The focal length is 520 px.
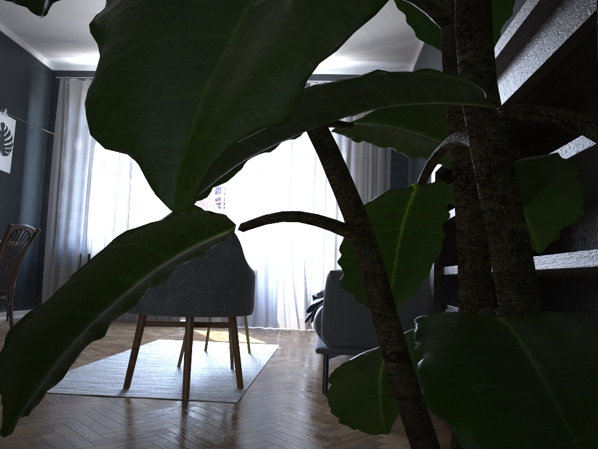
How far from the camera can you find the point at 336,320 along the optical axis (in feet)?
8.03

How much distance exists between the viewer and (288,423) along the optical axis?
76.2 inches

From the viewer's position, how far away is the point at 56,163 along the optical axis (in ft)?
19.6

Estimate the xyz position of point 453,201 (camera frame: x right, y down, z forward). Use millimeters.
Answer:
(117, -23, 392)

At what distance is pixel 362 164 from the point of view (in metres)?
5.73

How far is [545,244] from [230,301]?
206 cm

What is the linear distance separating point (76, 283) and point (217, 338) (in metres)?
4.41

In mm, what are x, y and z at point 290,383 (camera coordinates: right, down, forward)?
(-44, 781, 2692)

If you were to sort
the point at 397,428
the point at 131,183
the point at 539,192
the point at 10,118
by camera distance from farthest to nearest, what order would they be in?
the point at 131,183, the point at 10,118, the point at 397,428, the point at 539,192

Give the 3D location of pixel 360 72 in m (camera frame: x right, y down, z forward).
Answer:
(0.71, -1.86, 6.04)

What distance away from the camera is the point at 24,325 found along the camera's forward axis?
0.25 metres

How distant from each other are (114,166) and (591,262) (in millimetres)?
5703

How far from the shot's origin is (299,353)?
376 centimetres

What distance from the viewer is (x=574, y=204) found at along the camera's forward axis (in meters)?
0.38

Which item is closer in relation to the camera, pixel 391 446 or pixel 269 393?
pixel 391 446

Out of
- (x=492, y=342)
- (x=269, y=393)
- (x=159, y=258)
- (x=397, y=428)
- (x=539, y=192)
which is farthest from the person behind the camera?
(x=269, y=393)

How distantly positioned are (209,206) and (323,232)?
4.82ft

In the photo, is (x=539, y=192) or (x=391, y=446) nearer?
(x=539, y=192)

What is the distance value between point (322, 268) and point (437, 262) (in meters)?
3.45

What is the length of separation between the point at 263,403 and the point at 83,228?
14.4ft

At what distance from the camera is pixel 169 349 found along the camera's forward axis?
3.73m

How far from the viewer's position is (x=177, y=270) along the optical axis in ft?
7.49

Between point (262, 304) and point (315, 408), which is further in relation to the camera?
point (262, 304)
